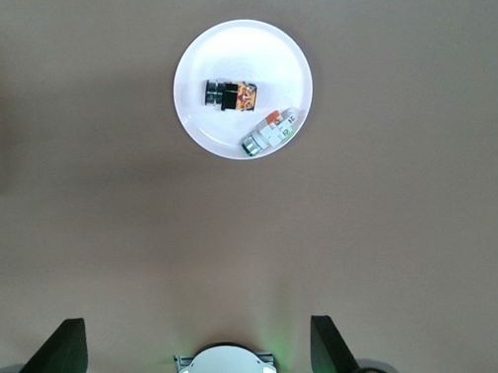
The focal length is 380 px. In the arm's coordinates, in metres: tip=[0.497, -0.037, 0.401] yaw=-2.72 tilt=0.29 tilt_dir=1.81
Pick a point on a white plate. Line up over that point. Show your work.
White plate: pixel (239, 50)
Spot straight below the gripper: (227, 115)
Error right in the image ~ 0.016 m
Error up in the image ~ 0.086 m
Image right, in the arm's axes = (cos(yaw), sin(yaw)) = (cos(-2.72), sin(-2.72)) = (-0.912, -0.409)
Image up, in the arm's axes = (-sin(yaw), cos(yaw)) = (0.409, -0.912)
Move = error right * image right + error up * image up = 0.016 * (-0.912, -0.409) + 0.086 * (0.409, -0.912) = (0.021, -0.085) m
New position = tip + move = (0.497, -0.037) + (0.021, -0.085) = (0.518, -0.122) m
Length of the move = sqrt(0.021**2 + (-0.085)**2) = 0.088 m
Lined up to begin with (within 0.02 m)? 0.088 >= 0.02, so no
